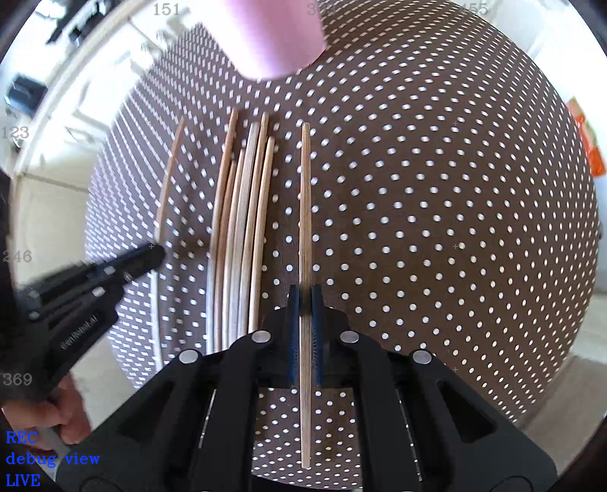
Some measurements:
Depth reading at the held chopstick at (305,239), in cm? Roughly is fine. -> 12cm
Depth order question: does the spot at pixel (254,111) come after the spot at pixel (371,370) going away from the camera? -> yes
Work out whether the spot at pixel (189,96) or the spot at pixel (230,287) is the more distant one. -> the spot at pixel (189,96)
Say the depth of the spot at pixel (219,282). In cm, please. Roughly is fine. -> 13cm
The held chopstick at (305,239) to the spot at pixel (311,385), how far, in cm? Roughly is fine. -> 9cm
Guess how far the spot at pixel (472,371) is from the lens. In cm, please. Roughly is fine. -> 9cm
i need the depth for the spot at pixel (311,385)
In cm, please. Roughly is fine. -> 11cm
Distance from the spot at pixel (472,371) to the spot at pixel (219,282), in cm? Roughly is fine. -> 16cm
